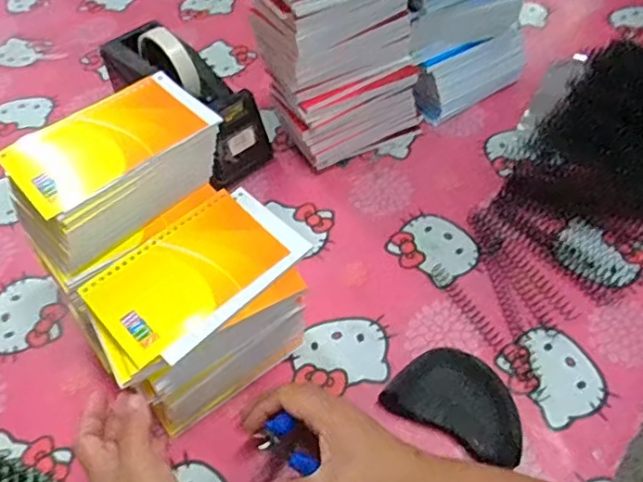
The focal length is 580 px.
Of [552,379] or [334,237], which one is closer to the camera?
[552,379]

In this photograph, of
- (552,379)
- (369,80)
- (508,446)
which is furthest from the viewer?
(369,80)

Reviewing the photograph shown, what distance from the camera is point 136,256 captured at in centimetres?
41.5

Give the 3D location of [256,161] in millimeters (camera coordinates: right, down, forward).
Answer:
(-71, -86, 629)

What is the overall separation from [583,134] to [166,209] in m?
0.43

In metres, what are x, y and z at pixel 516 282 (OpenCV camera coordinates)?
(0.176, 0.037, 0.532)

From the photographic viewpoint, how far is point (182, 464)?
44.0cm

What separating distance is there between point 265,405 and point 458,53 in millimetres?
429

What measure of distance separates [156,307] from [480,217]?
33.2 cm

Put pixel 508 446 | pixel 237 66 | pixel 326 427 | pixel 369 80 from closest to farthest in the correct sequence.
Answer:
pixel 326 427
pixel 508 446
pixel 369 80
pixel 237 66

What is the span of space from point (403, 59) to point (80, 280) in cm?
38.4

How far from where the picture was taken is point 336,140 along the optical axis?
603mm

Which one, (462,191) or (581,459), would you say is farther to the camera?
(462,191)

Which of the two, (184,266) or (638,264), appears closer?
(184,266)

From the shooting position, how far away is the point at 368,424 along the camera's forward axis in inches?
15.40

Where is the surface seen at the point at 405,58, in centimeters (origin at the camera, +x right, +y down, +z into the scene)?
(8.5, -18.7, 59.9)

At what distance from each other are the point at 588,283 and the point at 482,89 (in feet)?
0.85

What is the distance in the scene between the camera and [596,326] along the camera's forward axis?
0.51 metres

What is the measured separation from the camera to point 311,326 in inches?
20.30

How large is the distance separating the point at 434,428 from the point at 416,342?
0.08 metres

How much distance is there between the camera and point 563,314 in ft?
1.67

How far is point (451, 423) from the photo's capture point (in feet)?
1.46

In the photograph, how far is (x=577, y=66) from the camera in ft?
2.20
